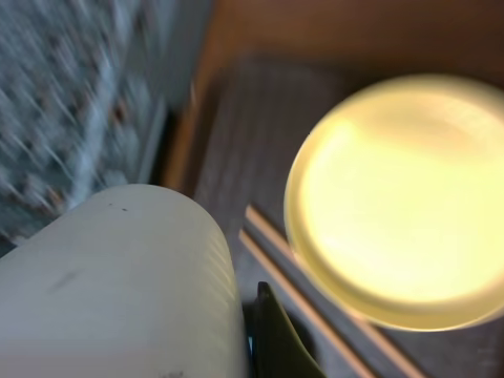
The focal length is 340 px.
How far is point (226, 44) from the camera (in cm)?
33.9
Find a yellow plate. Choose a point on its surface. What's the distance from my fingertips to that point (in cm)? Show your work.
Where the fingertips would meet: at (238, 312), depth ≈ 9.5 cm
Yellow plate: at (429, 193), depth ≈ 27.2 cm
Forward = object depth - fingertip depth = 27.2 - 9.5 = 17.7 cm
Right of the fingertips ≈ 15.3 cm
Down from the fingertips ≈ -3.0 cm
Total distance = √(forward² + right² + down²) = √(17.7² + 15.3² + (-3.0)²) = 23.6 cm
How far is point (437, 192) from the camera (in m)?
0.271
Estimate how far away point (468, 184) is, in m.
0.263
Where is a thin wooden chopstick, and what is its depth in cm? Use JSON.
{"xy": [400, 360], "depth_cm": 27.4}
